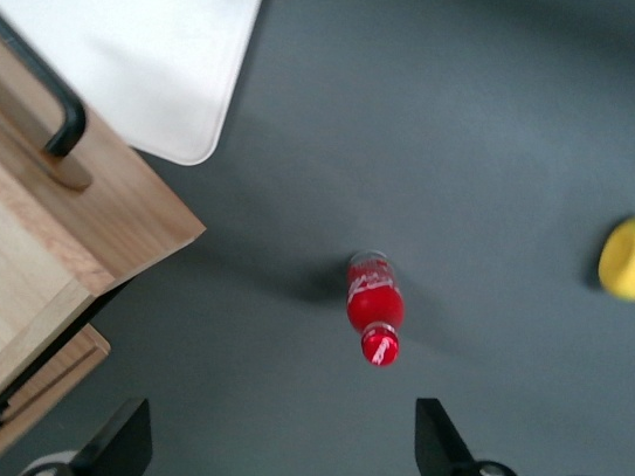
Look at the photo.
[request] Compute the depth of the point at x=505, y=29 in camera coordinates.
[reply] 44.9 cm
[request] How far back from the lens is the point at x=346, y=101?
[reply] 47.4 cm
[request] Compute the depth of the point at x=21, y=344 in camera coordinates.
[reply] 25.1 cm
